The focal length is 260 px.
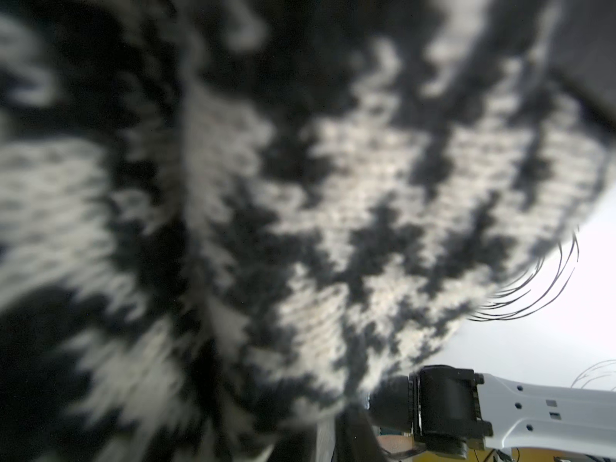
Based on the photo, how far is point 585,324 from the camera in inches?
19.76

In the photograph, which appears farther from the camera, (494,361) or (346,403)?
(494,361)

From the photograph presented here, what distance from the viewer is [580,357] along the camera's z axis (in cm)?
52.3

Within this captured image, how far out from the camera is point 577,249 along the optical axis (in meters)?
0.474

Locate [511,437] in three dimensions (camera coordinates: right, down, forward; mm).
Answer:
(221, 209, 263)

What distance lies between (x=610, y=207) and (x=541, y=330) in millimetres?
270

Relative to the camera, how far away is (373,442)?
59mm

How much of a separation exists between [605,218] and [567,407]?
0.396 m

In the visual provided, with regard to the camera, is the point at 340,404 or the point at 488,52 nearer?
the point at 488,52

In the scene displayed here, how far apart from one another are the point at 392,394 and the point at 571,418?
187 millimetres

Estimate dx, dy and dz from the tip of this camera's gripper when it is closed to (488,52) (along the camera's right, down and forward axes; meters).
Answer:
(0.020, -0.076, -0.058)

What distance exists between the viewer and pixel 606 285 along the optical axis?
0.471 metres

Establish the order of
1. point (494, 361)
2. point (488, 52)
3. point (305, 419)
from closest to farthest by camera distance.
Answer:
1. point (488, 52)
2. point (305, 419)
3. point (494, 361)

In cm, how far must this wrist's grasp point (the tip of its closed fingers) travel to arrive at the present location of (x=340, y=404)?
3.8

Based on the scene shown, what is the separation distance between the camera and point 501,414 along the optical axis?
27.5cm

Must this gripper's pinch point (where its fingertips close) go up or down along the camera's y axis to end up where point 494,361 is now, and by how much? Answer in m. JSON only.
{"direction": "down", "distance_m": 0.243}

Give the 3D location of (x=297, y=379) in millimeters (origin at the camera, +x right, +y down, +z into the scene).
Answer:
(-2, 29, 53)

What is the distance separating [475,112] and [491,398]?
0.372 metres

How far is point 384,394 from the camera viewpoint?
34.7 centimetres

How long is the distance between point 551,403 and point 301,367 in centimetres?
37.2

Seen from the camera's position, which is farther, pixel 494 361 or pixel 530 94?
pixel 494 361

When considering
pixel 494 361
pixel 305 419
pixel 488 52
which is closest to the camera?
pixel 488 52

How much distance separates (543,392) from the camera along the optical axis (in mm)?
271

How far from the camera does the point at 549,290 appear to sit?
1.676 feet

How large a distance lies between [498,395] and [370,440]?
13.23 inches

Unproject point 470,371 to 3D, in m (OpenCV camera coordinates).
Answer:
(0.206, 0.166, 0.311)
